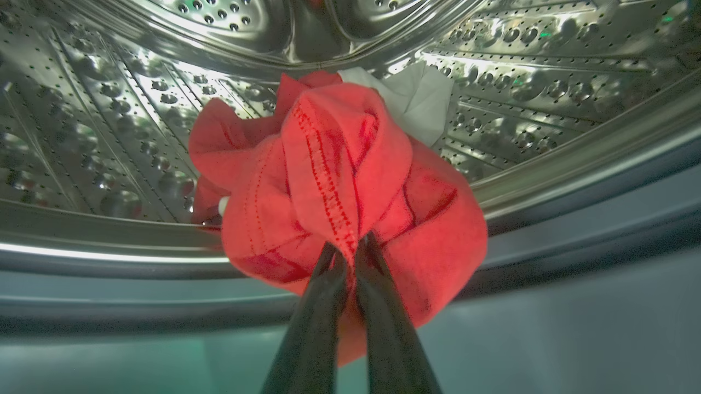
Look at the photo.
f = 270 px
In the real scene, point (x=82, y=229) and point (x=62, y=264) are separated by 0.02 m, point to point.
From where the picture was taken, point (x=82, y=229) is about 0.12 m away.
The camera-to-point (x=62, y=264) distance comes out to 0.11 m.
